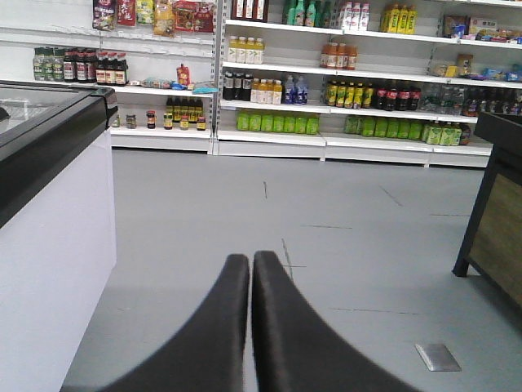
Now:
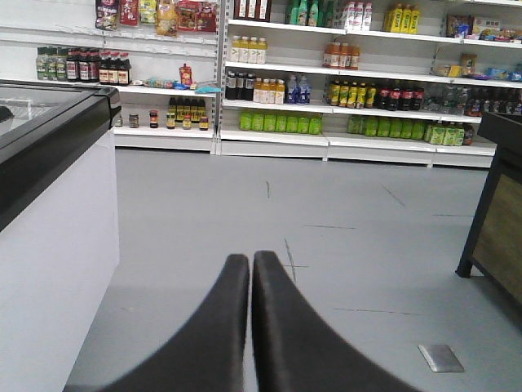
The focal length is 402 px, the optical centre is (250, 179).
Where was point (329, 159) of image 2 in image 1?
[326, 159]
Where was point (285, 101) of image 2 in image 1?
[282, 101]
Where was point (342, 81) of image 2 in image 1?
[339, 81]
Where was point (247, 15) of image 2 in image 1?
[244, 16]
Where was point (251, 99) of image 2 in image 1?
[248, 99]
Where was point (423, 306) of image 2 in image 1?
[420, 306]
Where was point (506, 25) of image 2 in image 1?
[502, 26]
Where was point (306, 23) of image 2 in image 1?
[303, 23]
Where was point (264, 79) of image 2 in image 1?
[261, 79]
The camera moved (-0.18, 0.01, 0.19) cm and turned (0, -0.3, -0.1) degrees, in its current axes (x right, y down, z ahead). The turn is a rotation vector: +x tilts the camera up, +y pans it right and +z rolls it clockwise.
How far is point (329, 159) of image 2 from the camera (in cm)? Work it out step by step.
Same point in image 1: (326, 159)
Lens distortion: small
With the camera's turn undone = (326, 159) rotated by (0, 0.3, 0.1) degrees = (328, 159)
Shift in x = 328 - 329 = -1 px, too small to triangulate
Depth ≈ 326.8 cm
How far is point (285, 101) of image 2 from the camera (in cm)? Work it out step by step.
Same point in image 1: (282, 101)
Lens distortion: small
With the camera's turn undone = (282, 101) rotated by (0, 0.3, 0.1) degrees = (284, 101)
Shift in x = 284 - 285 = -1 px, too small to triangulate
Depth ≈ 321.2 cm
